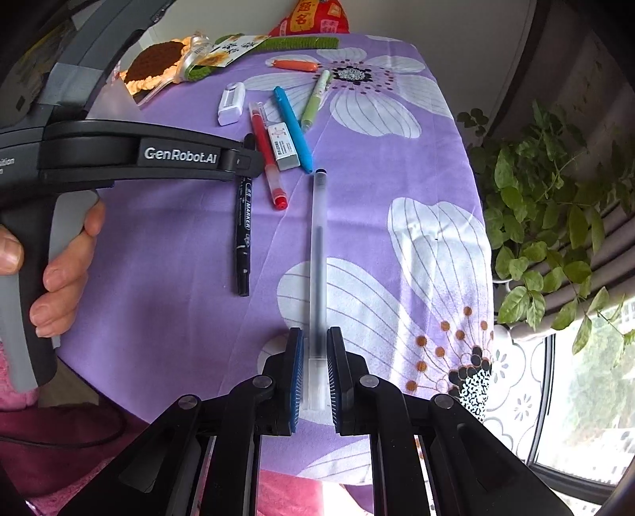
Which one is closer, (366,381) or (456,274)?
(366,381)

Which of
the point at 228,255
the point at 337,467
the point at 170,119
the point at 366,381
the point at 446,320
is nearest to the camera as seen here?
the point at 366,381

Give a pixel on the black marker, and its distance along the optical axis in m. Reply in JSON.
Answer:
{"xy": [243, 230], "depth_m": 0.149}

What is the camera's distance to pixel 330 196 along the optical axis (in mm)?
157

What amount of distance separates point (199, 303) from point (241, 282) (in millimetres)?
32

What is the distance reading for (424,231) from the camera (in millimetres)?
143

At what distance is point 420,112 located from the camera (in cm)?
18.8

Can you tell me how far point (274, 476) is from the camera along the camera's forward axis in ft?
0.329

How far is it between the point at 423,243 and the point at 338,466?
0.139 meters

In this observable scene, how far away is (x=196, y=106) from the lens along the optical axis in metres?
0.224

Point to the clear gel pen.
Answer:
[318,254]

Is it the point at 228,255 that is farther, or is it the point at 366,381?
the point at 228,255

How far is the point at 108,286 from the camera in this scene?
0.150m

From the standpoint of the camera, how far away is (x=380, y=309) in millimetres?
129

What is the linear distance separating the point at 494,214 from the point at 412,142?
1.042 feet

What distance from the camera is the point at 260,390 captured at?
73mm

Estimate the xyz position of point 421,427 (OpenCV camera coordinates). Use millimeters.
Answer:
(35, 51, 62)

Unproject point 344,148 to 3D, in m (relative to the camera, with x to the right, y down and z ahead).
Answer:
(0.023, -0.095, 0.173)

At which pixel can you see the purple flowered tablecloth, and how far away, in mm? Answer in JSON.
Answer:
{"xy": [179, 278], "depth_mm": 146}

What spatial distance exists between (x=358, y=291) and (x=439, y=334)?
2.09 inches
